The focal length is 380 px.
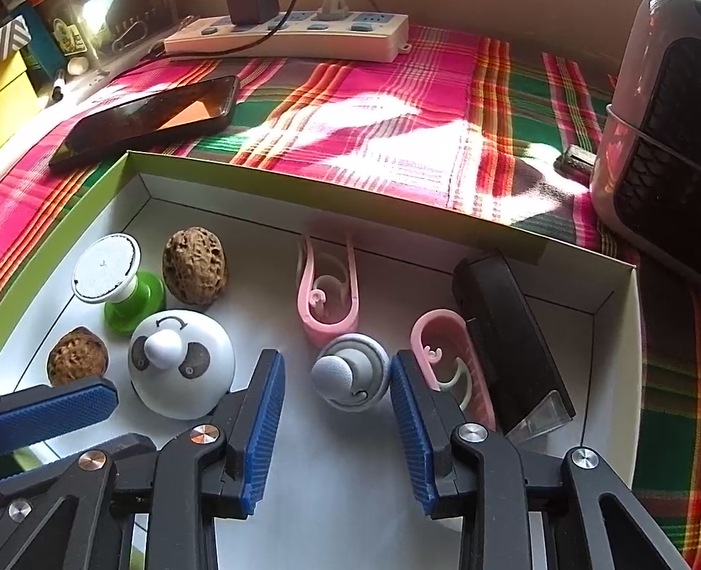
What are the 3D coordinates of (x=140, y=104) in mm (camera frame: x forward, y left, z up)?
(256, 173, 148)

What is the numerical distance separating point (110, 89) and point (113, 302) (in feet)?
1.07

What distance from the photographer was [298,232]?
0.17 meters

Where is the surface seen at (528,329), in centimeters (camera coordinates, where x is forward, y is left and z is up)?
(11.1, -5.6, -1.4)

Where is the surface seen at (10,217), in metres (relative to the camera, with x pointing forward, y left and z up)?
(0.209, 0.267, 0.049)

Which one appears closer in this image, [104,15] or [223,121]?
[223,121]

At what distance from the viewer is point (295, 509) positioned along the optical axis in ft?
0.36

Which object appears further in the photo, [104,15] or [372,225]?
[104,15]

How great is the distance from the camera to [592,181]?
0.538 ft

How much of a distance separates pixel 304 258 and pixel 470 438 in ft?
0.31

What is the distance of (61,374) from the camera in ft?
0.37

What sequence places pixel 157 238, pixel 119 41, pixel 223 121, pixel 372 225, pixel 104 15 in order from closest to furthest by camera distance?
pixel 372 225, pixel 157 238, pixel 223 121, pixel 104 15, pixel 119 41

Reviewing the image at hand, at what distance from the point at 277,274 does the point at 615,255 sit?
165 mm

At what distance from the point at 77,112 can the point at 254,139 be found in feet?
0.82

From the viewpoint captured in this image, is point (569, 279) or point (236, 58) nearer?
point (569, 279)

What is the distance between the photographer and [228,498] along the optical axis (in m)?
0.06

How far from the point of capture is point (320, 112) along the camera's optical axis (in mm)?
234

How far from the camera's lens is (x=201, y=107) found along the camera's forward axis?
236 millimetres

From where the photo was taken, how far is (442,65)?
0.915ft

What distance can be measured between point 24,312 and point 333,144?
7.50 inches

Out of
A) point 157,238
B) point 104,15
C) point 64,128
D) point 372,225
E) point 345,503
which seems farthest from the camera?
point 104,15

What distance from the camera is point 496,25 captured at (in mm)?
333

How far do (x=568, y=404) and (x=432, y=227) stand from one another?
0.08m
